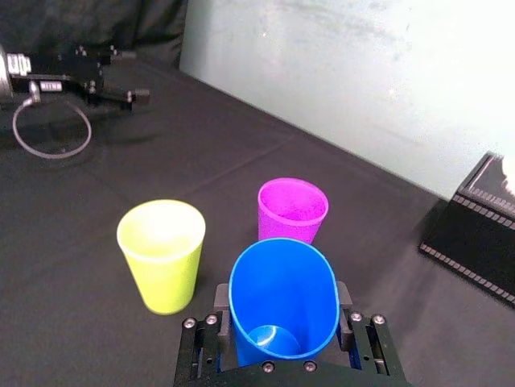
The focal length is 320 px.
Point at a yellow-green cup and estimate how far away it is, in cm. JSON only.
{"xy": [159, 234], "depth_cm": 26.7}
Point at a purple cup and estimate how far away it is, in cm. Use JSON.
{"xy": [294, 205], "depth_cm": 32.8}
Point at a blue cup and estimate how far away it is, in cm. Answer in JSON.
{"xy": [283, 290], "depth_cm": 19.3}
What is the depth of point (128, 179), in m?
0.412
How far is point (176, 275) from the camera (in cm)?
23.2
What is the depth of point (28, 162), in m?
0.410
